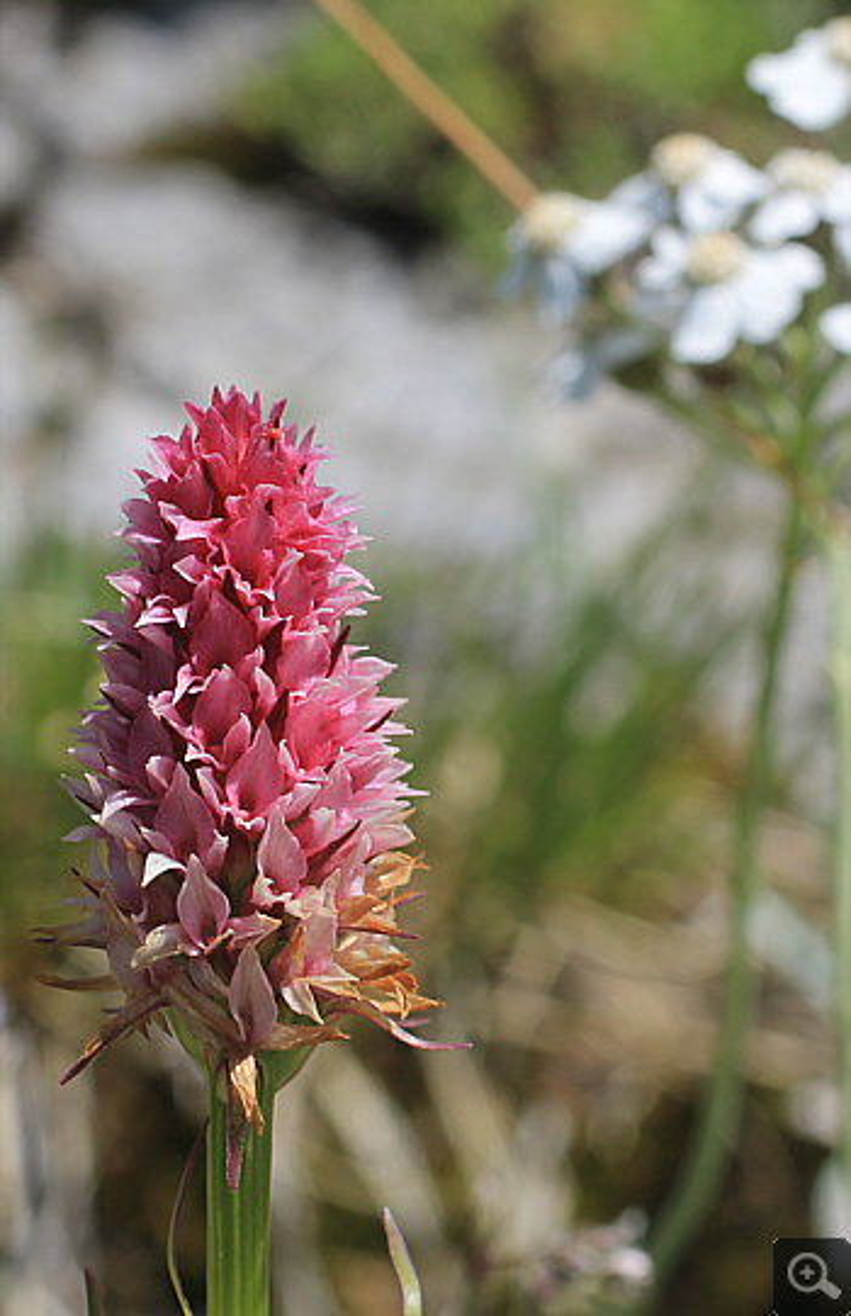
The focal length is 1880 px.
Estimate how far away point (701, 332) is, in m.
0.12
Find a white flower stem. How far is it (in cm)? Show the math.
Position in the image: (740, 957)
Edge pixels: (660, 1278), (798, 512)
Size in the image = sqrt((798 - 660)**2 + (1278 - 512)**2) = 778 px
Real size ~ 5.5 cm
Distance = focal length * real size / size in the image = 1880 * 5.5 / 778 = 13.3 cm
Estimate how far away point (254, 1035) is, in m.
0.07
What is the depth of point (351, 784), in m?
0.07
